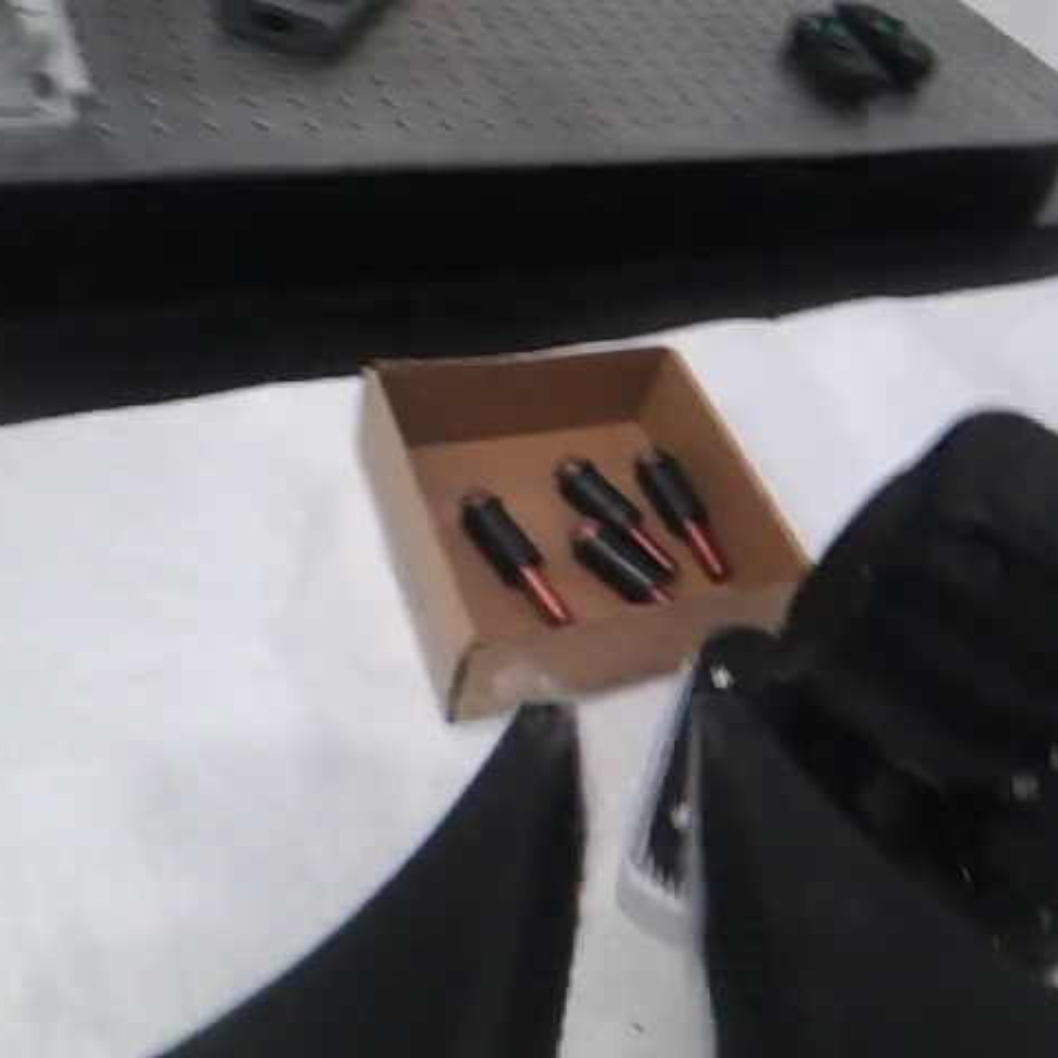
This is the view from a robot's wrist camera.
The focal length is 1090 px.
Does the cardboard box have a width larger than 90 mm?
yes
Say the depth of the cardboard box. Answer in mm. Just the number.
545
